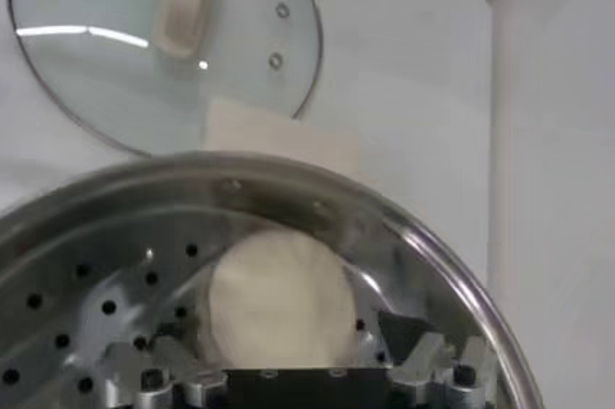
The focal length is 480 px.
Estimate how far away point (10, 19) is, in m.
0.392
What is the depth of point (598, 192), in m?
0.422
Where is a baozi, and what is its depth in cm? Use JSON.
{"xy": [277, 297], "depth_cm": 22.5}
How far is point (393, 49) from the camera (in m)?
0.522
